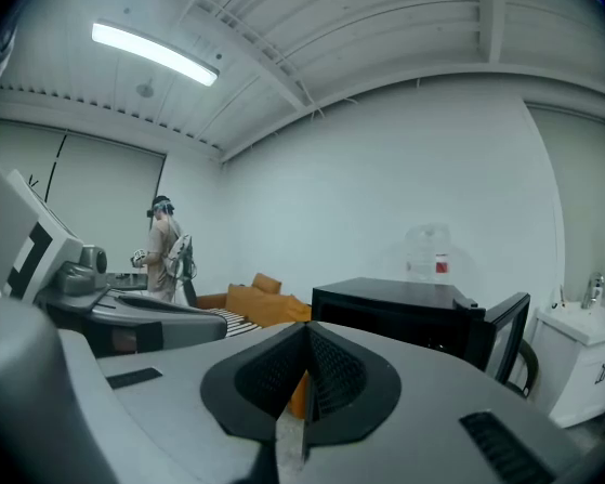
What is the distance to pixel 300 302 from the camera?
1.428m

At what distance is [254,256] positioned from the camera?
6.513 feet

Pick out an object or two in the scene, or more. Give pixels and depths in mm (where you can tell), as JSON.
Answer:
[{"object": "black mini fridge", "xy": [400, 309], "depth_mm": 282}, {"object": "container", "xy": [435, 252], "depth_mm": 736}, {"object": "fridge door", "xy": [505, 337]}]

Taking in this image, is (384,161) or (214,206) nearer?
(384,161)

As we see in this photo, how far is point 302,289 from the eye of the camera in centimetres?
154.9

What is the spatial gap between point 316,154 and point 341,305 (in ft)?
5.296

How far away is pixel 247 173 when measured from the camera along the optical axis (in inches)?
89.27

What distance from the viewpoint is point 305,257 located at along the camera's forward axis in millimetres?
1556

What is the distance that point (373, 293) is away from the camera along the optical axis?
37.5 centimetres

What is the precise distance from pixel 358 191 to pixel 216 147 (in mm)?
2552

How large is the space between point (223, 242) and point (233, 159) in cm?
143.5

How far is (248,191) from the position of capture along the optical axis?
7.216 feet

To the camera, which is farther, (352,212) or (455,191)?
(352,212)

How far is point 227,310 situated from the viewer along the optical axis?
184.1 centimetres

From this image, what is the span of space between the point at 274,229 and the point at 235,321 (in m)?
1.076

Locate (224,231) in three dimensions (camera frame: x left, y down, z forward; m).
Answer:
(1.221, -0.166, 2.453)

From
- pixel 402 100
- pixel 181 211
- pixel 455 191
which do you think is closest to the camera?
pixel 455 191

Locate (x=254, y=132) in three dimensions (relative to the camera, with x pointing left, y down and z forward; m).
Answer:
(0.715, -1.595, 2.103)
